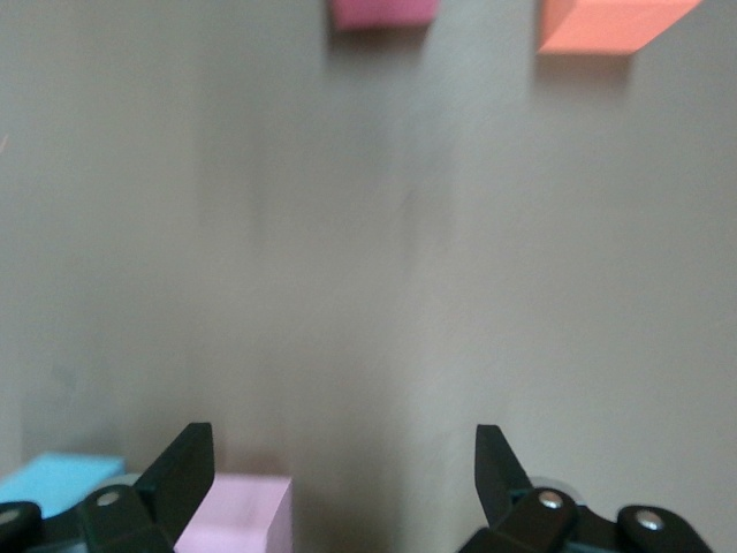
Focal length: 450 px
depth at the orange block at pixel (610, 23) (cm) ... 24
